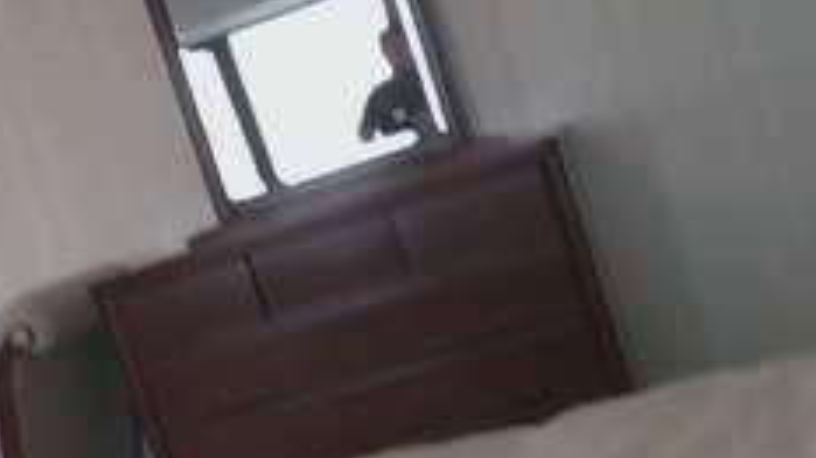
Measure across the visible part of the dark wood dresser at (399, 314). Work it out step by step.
True span ≈ 114.7 cm
Edges: (134, 398), (589, 255)
Span in pixels = √((589 - 134)² + (398 - 255)²) = 477 px
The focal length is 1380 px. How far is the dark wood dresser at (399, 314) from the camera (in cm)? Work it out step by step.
Distance = focal length · true span / span in pixels = 1380 · 114.7 / 477 = 331.8 cm
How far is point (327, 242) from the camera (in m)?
3.200
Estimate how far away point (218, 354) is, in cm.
331.6
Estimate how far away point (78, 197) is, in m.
3.830
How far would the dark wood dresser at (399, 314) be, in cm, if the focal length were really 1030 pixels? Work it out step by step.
Distance = focal length · true span / span in pixels = 1030 · 114.7 / 477 = 247.7 cm
